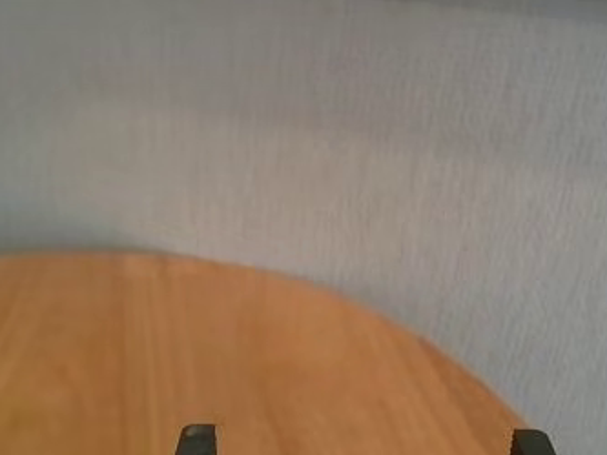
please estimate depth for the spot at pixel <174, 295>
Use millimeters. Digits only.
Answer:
520
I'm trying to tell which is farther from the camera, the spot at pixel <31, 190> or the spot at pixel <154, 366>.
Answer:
spot at pixel <31, 190>
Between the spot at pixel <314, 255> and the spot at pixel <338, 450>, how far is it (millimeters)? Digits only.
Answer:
185
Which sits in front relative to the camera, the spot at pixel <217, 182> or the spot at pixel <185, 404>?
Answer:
spot at pixel <185, 404>
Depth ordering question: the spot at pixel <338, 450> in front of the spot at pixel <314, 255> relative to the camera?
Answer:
yes
